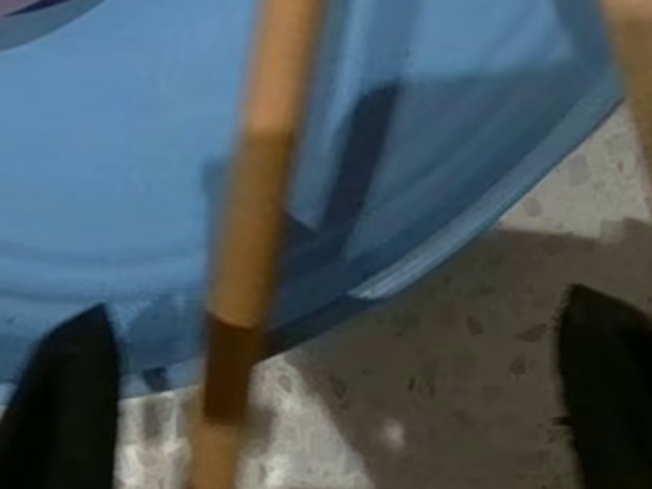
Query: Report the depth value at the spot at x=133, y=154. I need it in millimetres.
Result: Close to 172 millimetres.
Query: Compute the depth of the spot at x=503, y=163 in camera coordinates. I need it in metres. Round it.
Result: Its depth is about 0.14 metres.
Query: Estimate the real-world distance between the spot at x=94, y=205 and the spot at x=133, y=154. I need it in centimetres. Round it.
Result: Close to 1 centimetre.
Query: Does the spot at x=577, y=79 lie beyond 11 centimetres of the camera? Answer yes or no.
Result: Yes.
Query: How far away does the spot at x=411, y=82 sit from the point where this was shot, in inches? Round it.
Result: Somewhere near 6 inches.
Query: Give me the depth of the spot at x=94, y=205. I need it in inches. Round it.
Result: Looks like 7 inches.
